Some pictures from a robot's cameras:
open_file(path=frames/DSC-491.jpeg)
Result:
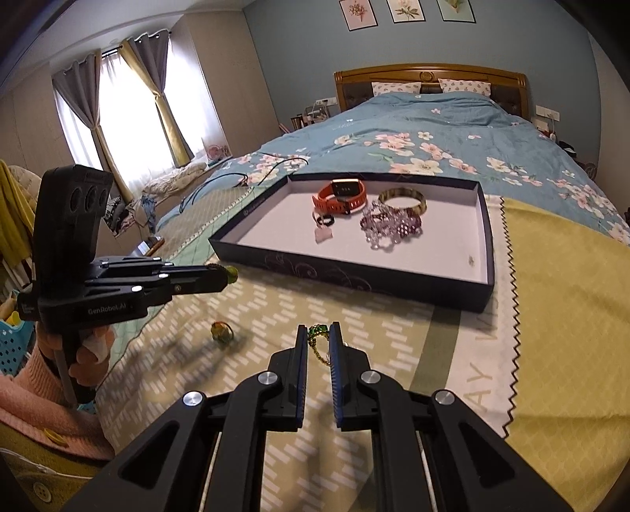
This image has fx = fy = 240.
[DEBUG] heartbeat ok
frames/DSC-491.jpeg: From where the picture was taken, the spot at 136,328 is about 9.1in away.
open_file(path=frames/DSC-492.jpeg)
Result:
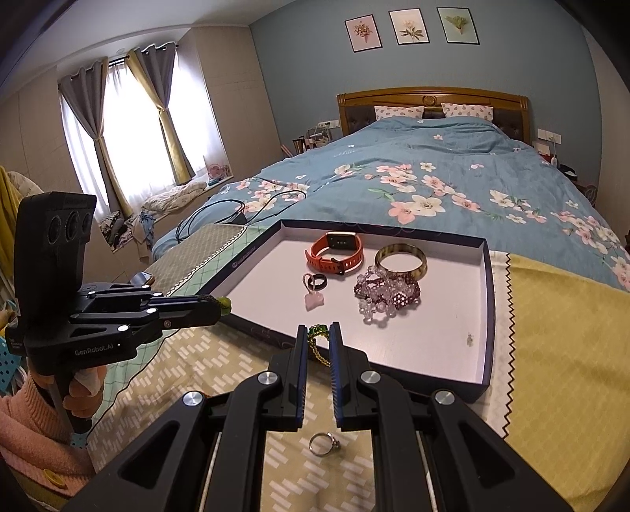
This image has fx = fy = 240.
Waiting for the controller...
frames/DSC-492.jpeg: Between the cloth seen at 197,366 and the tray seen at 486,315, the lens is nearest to the tray.
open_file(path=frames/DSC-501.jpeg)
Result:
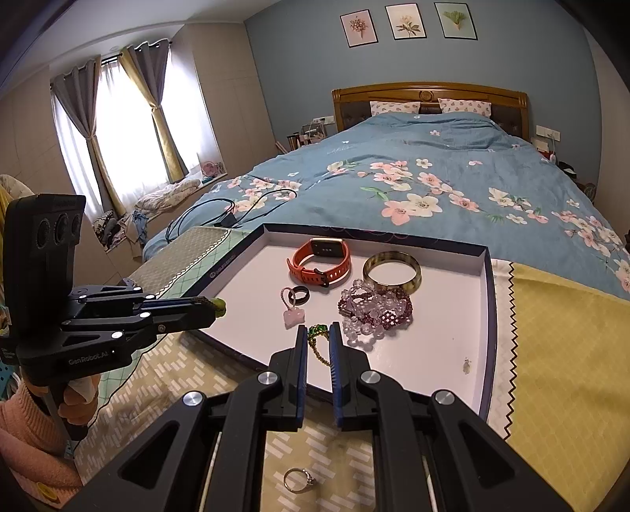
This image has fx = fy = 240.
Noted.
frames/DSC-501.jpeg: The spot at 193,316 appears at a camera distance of 5.8in.
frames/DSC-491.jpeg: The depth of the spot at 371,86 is 66.3in.
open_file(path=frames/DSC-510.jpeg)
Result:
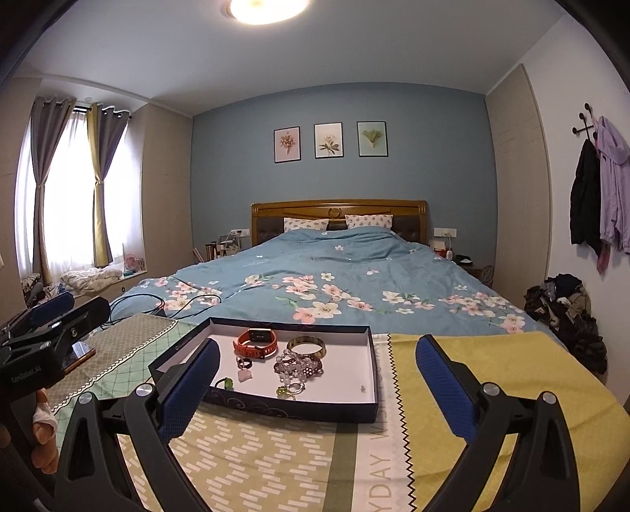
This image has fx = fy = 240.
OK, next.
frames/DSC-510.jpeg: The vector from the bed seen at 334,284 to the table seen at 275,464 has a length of 33.3in.
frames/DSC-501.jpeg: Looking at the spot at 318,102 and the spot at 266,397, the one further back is the spot at 318,102.
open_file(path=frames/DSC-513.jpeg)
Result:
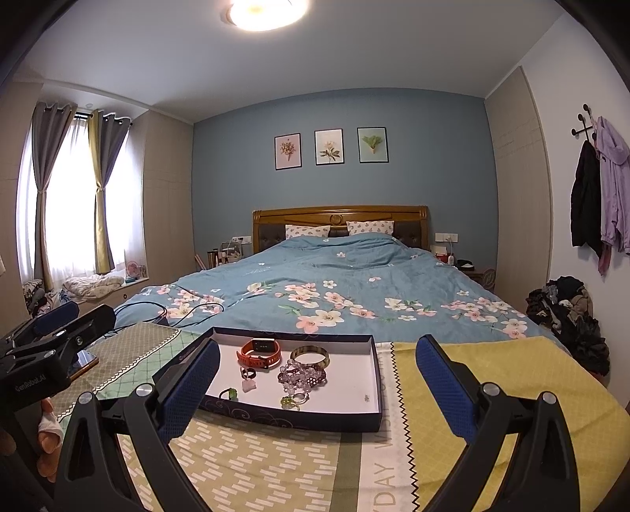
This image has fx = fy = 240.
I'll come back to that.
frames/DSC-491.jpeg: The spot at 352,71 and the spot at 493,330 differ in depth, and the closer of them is the spot at 493,330.
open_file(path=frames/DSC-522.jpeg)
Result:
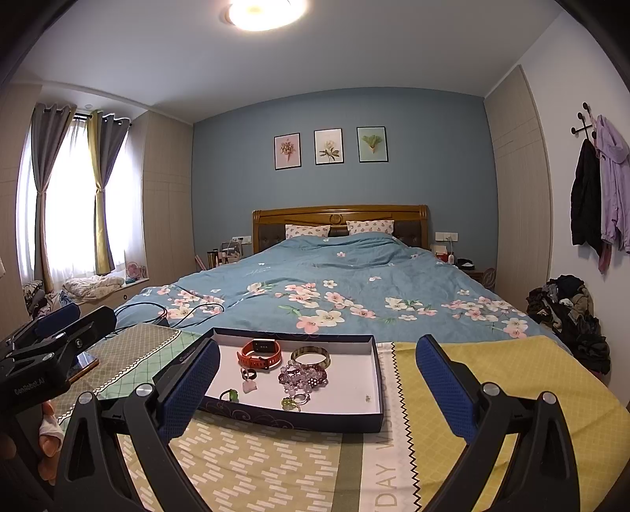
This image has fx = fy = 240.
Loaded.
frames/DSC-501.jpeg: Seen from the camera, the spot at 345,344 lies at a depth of 7.8in.
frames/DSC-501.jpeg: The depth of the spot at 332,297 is 9.6in.
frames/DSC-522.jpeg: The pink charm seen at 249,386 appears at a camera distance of 12.0in.
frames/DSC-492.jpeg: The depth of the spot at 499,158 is 33.5in.
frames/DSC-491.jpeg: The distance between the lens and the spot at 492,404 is 4.1in.
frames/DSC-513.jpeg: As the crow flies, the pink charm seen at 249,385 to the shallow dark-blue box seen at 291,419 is 4.1in.
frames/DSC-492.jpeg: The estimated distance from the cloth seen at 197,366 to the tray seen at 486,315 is 11.2in.
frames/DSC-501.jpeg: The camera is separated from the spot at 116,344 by 3.6in.
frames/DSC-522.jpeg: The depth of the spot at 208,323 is 26.1in.
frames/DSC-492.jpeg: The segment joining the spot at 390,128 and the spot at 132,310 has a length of 77.2in.
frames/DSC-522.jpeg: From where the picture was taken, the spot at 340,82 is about 78.5in away.
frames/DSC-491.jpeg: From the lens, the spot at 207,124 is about 82.6in away.
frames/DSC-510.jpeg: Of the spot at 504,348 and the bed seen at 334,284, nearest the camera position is the spot at 504,348.
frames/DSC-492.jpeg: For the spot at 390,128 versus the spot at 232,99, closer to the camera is the spot at 390,128.
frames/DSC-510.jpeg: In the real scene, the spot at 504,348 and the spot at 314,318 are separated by 18.4in, point to point.
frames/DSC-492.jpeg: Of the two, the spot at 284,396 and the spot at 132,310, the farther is the spot at 132,310.
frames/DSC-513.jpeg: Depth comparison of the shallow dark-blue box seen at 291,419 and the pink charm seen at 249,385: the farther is the pink charm.
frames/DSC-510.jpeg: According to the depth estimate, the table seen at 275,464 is 6.7in from the camera.
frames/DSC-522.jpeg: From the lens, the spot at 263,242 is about 100.2in away.
